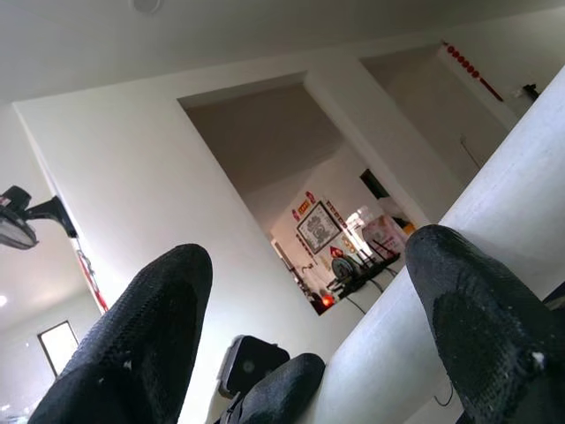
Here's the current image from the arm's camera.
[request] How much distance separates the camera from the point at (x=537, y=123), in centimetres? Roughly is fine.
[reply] 8cm
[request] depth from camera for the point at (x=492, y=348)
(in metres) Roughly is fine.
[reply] 0.06m
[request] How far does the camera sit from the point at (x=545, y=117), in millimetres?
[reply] 83mm
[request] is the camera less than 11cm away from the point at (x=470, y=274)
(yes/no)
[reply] yes
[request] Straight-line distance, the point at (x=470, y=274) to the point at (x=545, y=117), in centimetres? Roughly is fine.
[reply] 4cm
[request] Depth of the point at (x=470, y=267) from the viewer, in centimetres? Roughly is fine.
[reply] 7cm
